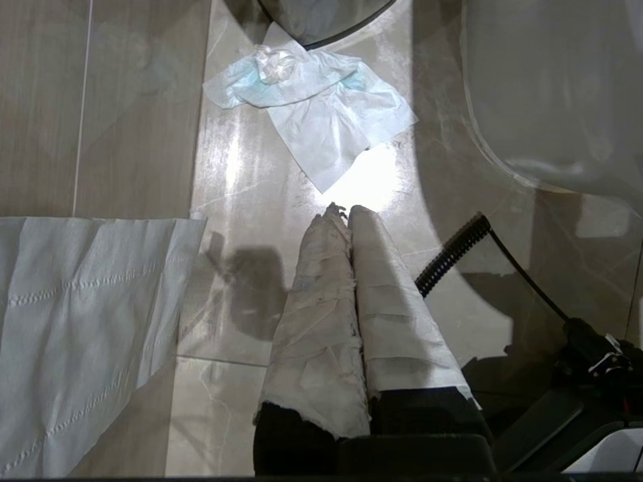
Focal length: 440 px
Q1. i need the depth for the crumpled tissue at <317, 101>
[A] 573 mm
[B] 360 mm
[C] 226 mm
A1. A

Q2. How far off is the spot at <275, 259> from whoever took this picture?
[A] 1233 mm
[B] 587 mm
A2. B

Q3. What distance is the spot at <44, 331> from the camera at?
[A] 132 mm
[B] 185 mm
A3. A

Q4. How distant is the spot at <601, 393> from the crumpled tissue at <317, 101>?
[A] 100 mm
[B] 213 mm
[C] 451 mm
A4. C

